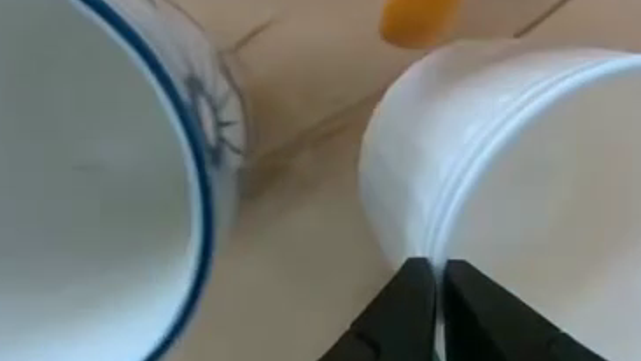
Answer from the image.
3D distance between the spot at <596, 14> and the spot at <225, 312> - 17.1 cm
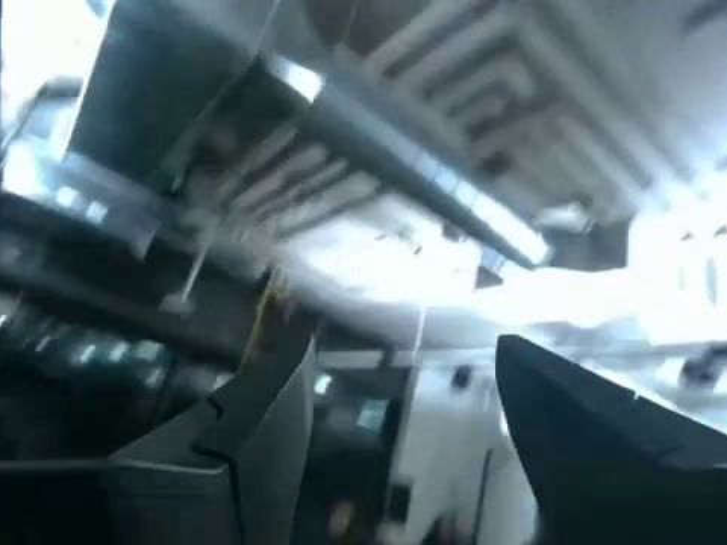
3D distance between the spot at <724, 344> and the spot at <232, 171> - 246.3 cm
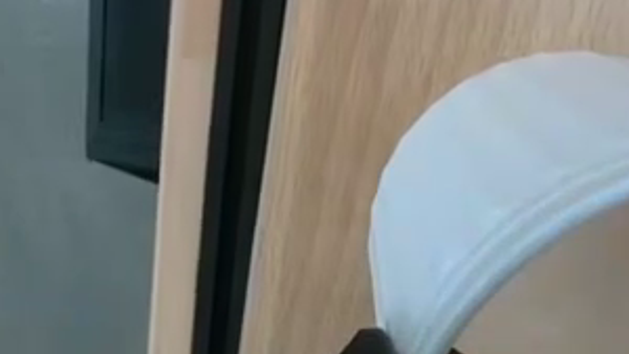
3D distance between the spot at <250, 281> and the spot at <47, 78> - 104.8 cm
